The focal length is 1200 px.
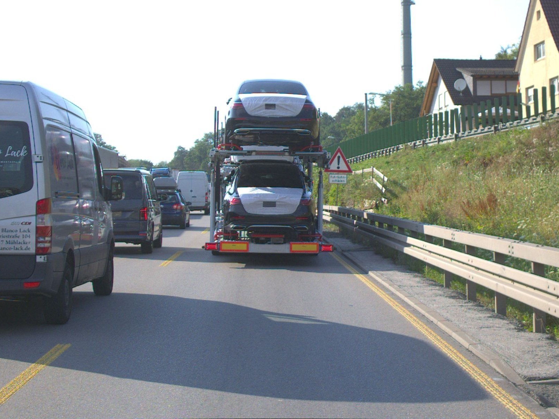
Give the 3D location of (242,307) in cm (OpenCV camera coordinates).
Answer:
(-48, 126, 1540)

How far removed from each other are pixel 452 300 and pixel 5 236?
675 centimetres

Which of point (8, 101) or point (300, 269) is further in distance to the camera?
point (300, 269)

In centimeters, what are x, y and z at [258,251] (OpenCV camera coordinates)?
(-40, 80, 2309)

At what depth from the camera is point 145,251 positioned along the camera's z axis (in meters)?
27.0

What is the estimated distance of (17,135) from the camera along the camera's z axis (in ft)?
38.4

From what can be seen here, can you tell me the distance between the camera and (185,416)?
812cm

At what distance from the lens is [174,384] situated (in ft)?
30.9

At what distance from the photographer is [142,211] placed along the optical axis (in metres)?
27.0

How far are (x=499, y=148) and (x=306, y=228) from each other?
30.0 meters

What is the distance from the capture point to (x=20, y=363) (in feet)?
34.3

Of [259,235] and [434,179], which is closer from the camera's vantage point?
[259,235]

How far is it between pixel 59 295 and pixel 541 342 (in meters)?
4.88

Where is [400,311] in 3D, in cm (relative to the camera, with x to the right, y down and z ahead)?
(152, 128, 1509)

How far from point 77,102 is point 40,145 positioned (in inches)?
108

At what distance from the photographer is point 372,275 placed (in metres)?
21.0

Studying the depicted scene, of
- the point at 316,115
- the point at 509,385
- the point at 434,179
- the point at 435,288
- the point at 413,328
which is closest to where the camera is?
the point at 509,385

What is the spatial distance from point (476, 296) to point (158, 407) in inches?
353

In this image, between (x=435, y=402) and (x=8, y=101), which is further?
(x=8, y=101)

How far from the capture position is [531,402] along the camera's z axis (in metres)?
8.77

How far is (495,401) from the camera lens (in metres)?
8.80

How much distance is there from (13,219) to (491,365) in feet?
15.4

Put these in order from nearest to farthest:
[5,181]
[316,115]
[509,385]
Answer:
[509,385] < [5,181] < [316,115]
